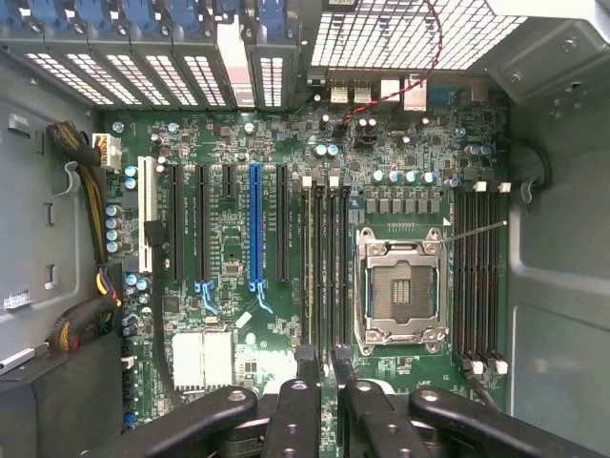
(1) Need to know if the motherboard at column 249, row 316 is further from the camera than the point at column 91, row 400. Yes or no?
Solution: Yes
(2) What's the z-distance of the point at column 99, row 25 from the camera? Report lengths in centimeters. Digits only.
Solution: 17.5
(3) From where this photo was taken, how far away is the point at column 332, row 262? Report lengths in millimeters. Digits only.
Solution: 298
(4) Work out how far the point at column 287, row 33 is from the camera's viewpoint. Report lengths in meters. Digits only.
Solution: 0.187
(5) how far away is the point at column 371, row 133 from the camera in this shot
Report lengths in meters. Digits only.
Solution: 0.300
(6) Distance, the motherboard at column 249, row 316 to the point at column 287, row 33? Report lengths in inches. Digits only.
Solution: 7.9
